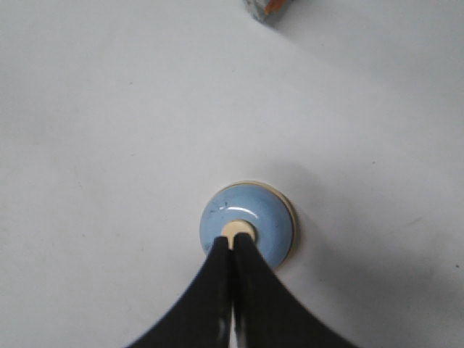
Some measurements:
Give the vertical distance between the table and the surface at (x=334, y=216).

It's 0.0 centimeters up.

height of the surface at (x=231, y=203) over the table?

Its height is 3.4 centimeters.

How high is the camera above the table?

It's 24.5 centimeters up.

